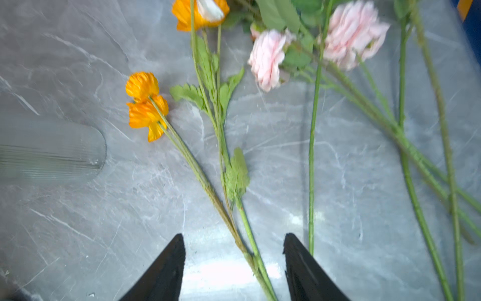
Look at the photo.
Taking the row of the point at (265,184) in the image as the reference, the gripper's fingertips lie below it.
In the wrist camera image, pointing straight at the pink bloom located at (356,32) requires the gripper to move up.
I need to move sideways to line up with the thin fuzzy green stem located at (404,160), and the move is 22cm right.
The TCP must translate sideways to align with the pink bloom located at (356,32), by 15cm right.
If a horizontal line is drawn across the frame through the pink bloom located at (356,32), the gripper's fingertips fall below it.
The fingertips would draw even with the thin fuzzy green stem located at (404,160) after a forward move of 12cm.
